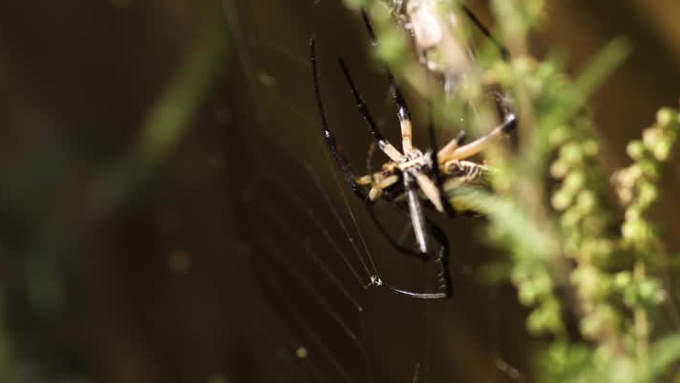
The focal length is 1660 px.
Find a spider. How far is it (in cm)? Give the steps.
Position in the image: (408, 172)
Edge pixels: (313, 38), (450, 296)
Apparent span = sqrt((450 - 313)^2 + (296 - 38)^2) = 292 px
True span ≈ 5.2 cm
Distance from the camera = focal length * true span / apparent span = 1660 * 5.2 / 292 = 29.6 cm
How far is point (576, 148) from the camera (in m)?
0.292
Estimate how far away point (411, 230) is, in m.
0.293
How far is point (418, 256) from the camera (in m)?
0.292
